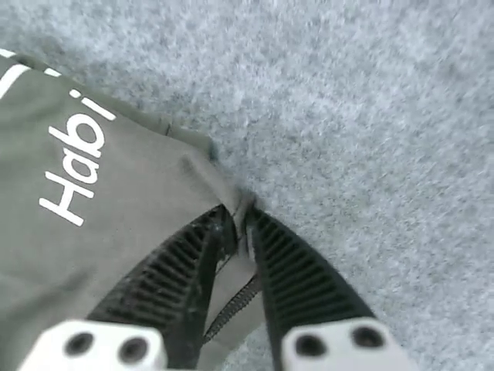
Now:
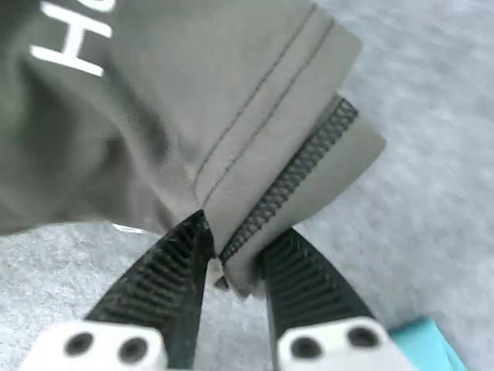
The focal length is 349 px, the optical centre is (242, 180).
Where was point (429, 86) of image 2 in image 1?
[423, 292]
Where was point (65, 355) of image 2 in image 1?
on the gripper
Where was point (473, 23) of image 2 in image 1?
[478, 250]
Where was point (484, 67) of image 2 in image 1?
[474, 288]
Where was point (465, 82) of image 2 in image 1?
[454, 295]
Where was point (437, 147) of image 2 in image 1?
[412, 343]
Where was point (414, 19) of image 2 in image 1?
[429, 233]
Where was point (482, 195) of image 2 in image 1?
out of view
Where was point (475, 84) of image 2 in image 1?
[462, 299]
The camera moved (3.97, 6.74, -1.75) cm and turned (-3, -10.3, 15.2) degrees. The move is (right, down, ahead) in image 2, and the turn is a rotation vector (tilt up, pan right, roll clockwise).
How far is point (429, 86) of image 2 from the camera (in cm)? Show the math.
Match in image 1: (423, 292)
Lens distortion: small
Corrected for the turn = (423, 292) rotated by (3, 10.3, -15.2) degrees = (533, 219)
Shift in y = 219 - 86 = 133 px
Pixels from centre = 219 - 180 = 39 px
Depth = (focal length × move down - pixels from centre × move ahead) / shift = (349 × 6.74 - 39 × (-1.75)) / 133 = (2352.26 - (-68.25)) / 133 = 2420.51 / 133 = 18.2 cm
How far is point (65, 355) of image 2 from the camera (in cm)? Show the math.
Match in image 1: it moves with the camera, so can't triangulate
Depth ≈ 7.2 cm
